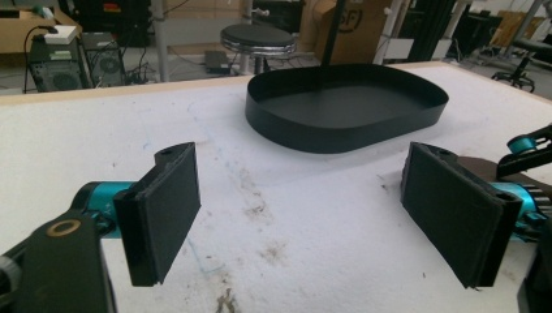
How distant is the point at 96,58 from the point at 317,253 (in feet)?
4.997

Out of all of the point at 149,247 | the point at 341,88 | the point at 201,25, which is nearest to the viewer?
the point at 149,247

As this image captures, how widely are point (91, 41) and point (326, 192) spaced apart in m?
1.577

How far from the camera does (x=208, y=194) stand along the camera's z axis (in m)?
0.219

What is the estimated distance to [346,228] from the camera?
20.8 cm

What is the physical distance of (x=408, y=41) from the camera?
7.081 ft

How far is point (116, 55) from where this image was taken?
4.458 ft

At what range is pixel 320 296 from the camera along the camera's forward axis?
0.163 metres

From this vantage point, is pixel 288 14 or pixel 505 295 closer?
pixel 505 295

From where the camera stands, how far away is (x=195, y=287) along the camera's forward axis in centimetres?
15.9

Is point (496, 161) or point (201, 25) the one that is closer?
point (496, 161)

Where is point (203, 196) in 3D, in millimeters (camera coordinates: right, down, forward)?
(-56, 30, 217)

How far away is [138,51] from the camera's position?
7.647ft

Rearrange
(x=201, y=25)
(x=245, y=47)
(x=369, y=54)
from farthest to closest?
1. (x=369, y=54)
2. (x=201, y=25)
3. (x=245, y=47)

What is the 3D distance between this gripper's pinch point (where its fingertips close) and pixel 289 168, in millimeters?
144

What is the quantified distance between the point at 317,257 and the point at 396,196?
10.3 centimetres

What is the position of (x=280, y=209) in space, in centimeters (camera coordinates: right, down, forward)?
(0.3, 4.0, 21.6)

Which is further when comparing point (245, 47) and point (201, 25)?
point (201, 25)

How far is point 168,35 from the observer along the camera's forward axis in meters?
1.604

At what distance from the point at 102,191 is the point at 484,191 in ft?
0.330

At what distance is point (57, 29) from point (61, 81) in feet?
1.270

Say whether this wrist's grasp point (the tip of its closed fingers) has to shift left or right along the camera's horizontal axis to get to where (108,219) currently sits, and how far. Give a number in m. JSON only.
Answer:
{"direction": "left", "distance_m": 0.054}

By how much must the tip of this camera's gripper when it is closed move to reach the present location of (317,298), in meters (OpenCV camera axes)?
(0.014, 0.074, 0.048)

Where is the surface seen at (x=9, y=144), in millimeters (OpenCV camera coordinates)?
(-226, -11, 238)

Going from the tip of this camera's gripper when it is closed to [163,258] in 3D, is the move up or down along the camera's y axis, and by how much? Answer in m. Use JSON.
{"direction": "down", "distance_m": 0.020}

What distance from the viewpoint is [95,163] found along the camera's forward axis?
23.1cm

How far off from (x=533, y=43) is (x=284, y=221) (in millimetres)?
3387
